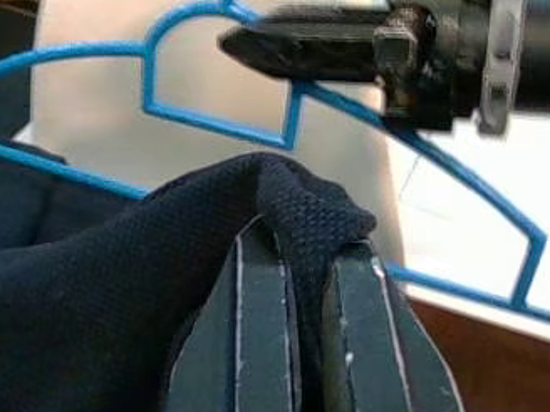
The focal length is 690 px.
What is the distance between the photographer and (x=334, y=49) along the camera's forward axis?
0.891 ft

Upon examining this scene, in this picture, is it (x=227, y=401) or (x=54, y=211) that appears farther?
(x=54, y=211)

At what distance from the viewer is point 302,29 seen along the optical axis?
0.900 ft

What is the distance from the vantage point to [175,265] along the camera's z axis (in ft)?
0.380

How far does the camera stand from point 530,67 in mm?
256

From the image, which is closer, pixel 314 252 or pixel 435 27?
pixel 314 252

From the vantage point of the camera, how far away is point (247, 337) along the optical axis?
0.075 meters

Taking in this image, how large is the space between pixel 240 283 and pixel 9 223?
1.005 ft

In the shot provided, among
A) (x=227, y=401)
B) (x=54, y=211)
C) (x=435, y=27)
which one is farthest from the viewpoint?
(x=54, y=211)

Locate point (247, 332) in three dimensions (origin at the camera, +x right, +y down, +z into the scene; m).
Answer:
(-0.003, 0.013, 0.075)

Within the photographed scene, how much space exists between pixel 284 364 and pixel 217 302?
0.013 meters

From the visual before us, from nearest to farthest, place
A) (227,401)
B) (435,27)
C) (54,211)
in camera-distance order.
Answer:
(227,401), (435,27), (54,211)

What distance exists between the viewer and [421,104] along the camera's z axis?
0.894 ft

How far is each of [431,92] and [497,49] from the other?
0.030 m

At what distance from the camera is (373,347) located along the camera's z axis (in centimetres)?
7.5

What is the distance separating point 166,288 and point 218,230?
0.044 ft

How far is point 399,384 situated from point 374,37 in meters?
0.203

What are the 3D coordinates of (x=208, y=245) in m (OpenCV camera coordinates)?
(-0.011, 0.006, 0.115)

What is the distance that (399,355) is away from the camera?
7.5cm

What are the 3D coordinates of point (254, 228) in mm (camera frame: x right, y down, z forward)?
(-3, 3, 91)

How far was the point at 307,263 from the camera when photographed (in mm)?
86
